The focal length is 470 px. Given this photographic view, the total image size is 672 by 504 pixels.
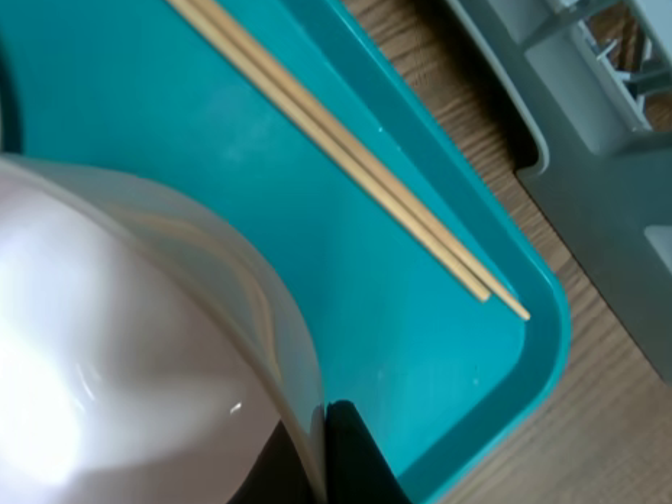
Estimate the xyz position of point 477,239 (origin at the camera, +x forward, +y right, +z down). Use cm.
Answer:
(23.0, 6.8, -0.6)

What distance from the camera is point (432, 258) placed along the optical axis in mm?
228

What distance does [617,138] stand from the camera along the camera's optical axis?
174 millimetres

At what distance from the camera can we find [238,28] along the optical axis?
0.658 feet

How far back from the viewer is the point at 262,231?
0.702 feet

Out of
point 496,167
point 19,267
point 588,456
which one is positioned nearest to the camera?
point 19,267

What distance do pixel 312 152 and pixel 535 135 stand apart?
95mm

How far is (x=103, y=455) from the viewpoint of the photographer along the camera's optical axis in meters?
0.127

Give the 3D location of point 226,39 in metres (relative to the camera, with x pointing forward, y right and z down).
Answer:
(0.201, -0.047, -0.091)

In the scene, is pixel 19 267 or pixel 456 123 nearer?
pixel 19 267

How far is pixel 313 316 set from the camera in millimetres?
222

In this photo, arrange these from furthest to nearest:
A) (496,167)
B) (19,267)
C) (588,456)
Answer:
1. (588,456)
2. (496,167)
3. (19,267)

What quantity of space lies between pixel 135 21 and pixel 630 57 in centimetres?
22.6

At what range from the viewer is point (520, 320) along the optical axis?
0.783 feet

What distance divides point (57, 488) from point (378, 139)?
176mm

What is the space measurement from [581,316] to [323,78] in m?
0.176

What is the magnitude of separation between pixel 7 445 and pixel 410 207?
0.568 ft

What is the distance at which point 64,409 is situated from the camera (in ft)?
0.417

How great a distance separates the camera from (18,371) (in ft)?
0.399

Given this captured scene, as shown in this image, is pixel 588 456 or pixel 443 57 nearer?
pixel 443 57

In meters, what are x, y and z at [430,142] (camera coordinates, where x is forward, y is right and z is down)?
(0.213, 0.042, -0.049)

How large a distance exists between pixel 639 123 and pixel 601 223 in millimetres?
51

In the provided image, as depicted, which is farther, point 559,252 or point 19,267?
point 559,252
